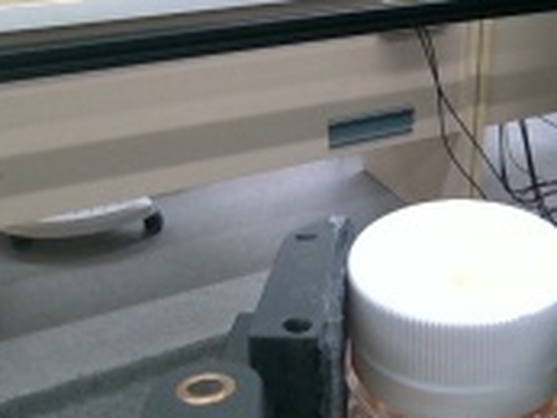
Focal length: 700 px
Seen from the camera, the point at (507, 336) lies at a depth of 0.07 metres.
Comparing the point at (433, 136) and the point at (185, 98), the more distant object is the point at (433, 136).
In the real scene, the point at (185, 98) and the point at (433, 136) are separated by 0.59 metres, point to point.
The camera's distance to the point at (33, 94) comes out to 1.30 metres.
